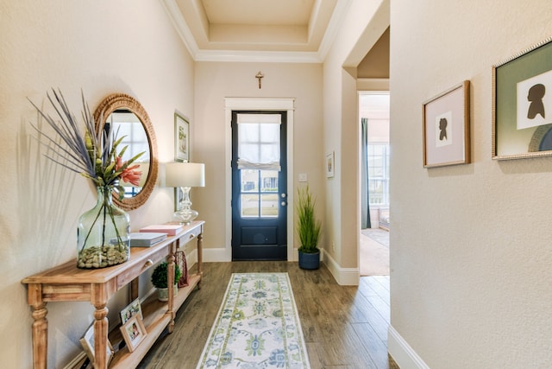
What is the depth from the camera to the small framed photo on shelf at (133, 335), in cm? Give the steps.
Edge pixels: (137, 314), (130, 352)
Real span across the line of sight: about 24.1 cm
Span in pixels = sqrt((137 - 130)^2 + (352 - 314)^2) = 39 px
Focal length: about 250 px
Distance from the camera = focal length * real span / span in pixels = 250 * 24.1 / 39 = 154.5 cm
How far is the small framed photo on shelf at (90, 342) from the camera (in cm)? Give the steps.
Edge pixels: (87, 327), (108, 363)
Real span across the line of sight: about 21.5 cm
Span in pixels = sqrt((108 - 87)^2 + (363 - 327)^2) = 42 px
Distance from the camera = focal length * real span / span in pixels = 250 * 21.5 / 42 = 128.0 cm
